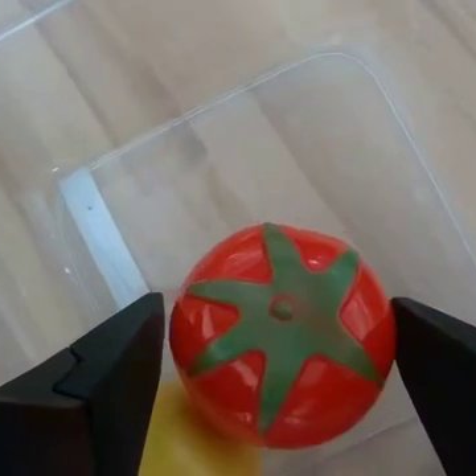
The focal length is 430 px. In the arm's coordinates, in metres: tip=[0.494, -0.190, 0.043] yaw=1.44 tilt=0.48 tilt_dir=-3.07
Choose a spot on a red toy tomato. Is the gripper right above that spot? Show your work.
Red toy tomato: at (282, 328)
Where the gripper would land: (275, 315)
Error right in the image ≈ 0.002 m
Error up in the image ≈ -0.002 m
Image right, in the arm's axes = (cos(yaw), sin(yaw)) = (cos(1.44), sin(1.44)) = (0.130, 0.991)
Image up, in the arm's axes = (-sin(yaw), cos(yaw)) = (-0.991, 0.130)
Move = error right · image right + error up · image up = 0.002 · (0.130, 0.991) + (-0.002) · (-0.991, 0.130) = (0.002, 0.002) m
Target = tip + move = (0.494, -0.190) + (0.002, 0.002) = (0.496, -0.188) m
Length of the move = √(0.002² + 0.002²) = 0.003 m
Lined up (within 0.02 m)? 0.003 < 0.02, so yes
